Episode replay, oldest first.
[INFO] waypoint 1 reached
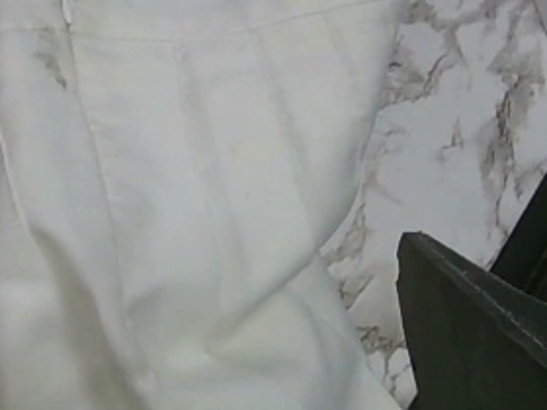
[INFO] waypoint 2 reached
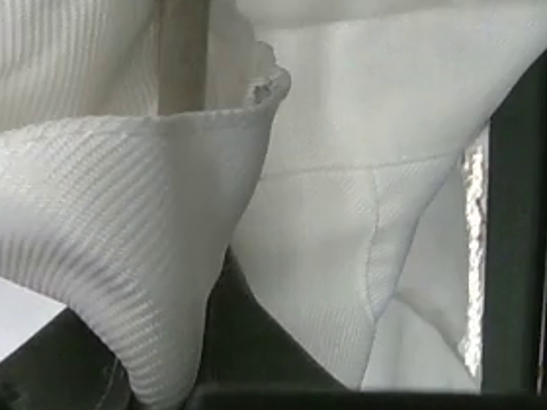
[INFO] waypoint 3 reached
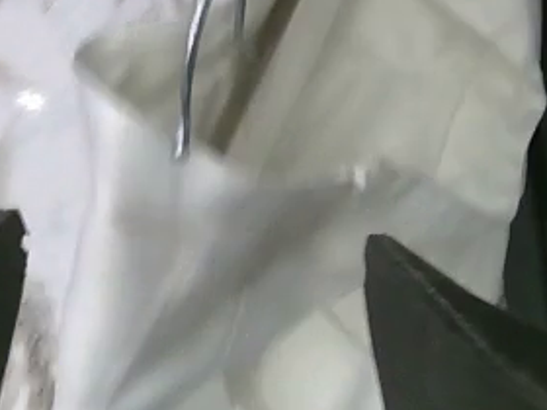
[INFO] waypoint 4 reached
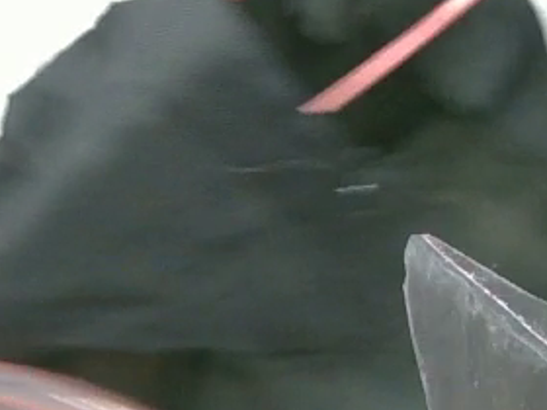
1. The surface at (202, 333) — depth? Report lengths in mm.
385 mm.
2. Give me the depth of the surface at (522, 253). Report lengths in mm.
392 mm.
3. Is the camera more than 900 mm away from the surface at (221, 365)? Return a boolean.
False
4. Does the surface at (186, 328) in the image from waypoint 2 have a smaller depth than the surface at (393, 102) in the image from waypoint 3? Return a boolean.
True
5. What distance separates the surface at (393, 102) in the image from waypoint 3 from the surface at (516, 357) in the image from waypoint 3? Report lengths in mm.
238 mm.
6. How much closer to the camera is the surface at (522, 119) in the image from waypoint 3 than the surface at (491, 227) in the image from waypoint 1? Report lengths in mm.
147 mm.
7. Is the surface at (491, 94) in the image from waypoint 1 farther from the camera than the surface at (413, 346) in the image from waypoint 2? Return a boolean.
True
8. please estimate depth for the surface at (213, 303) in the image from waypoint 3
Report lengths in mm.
244 mm.
